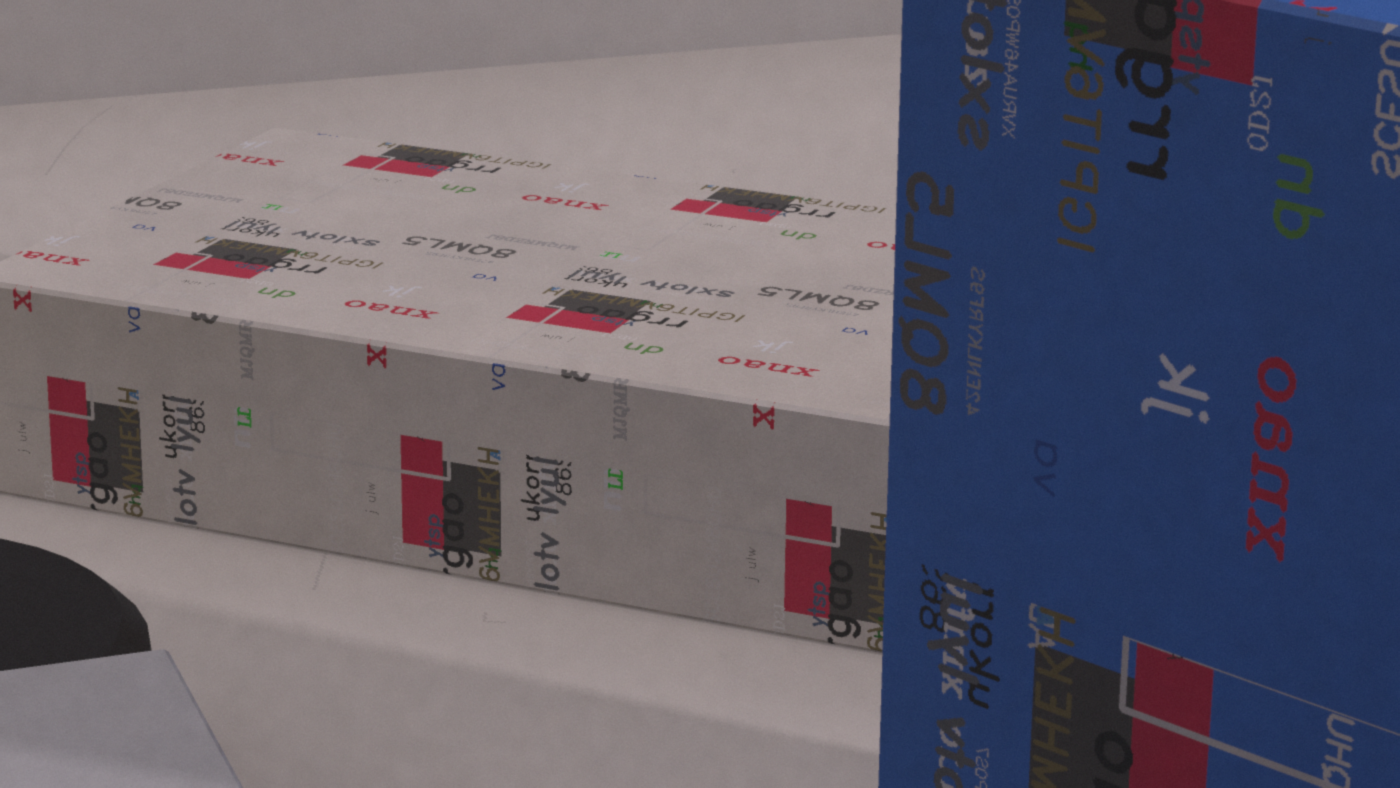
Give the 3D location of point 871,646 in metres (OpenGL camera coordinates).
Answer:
(0.029, -0.043, -0.587)

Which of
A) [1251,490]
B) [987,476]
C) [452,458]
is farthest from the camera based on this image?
[452,458]

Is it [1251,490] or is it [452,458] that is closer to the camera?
[1251,490]

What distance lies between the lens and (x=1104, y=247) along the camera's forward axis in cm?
34.2

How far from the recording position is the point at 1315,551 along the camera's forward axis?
333 mm

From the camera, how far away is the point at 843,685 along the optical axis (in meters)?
0.575

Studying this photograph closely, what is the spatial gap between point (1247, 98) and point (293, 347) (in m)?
0.314

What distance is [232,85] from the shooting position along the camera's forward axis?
928 millimetres

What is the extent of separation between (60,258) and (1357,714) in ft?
1.210

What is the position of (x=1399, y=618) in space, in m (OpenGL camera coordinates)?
(0.066, -0.021, -0.328)

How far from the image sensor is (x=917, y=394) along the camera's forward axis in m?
0.364

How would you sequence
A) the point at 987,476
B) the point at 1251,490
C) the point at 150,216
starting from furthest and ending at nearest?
1. the point at 150,216
2. the point at 987,476
3. the point at 1251,490

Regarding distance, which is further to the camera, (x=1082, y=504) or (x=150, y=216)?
(x=150, y=216)

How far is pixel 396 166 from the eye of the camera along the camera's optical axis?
2.328 feet

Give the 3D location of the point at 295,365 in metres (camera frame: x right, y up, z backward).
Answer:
(-0.072, 0.005, -0.615)

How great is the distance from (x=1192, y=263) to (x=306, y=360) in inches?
11.91

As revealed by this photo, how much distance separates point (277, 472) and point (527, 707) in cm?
8.4

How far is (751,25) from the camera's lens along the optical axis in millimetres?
974

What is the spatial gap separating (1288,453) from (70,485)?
1.168 feet

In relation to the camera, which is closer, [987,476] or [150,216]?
[987,476]

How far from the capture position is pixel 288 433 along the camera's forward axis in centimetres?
62.0

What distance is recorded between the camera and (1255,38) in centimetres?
32.4

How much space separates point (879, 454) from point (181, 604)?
12.6 centimetres
